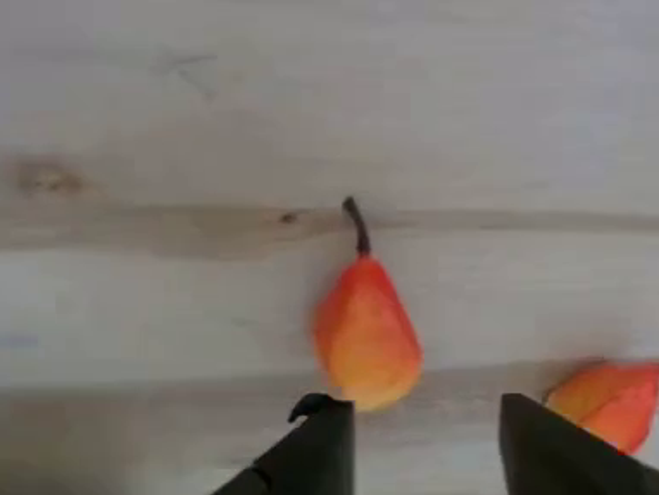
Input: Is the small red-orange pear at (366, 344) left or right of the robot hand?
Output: left
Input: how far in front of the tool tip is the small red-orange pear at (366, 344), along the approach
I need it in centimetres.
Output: 2.8
